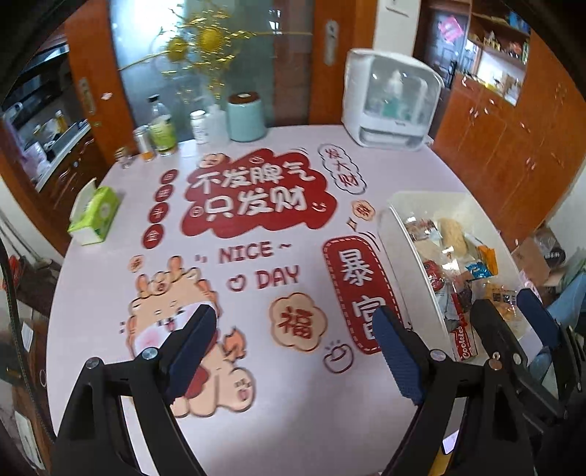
Let me check the distance from the point at (178, 296) to the point at (333, 152). (Unit: cm) A rough figure will do. Just the number. Answer: 50
Has the point at (333, 152) got more than 80cm of space between it and the camera? Return a boolean. Answer: False
Give me the direct distance from the point at (248, 222) to the point at (448, 339). (Unit: cm) A rough figure will do. Just the number. Answer: 37
What distance separates the point at (173, 90) from the point at (262, 149) (cm)? A rough figure will do. Just the number. Answer: 36
Which sits closer to the camera, the point at (448, 339) or the point at (401, 93), in this frame? Answer: point at (448, 339)
Tell me if the point at (262, 149) is farther away than the point at (248, 222). Return a boolean. Answer: True
Is the point at (173, 90) in excess of 30cm from the lens? Return a boolean. Answer: True
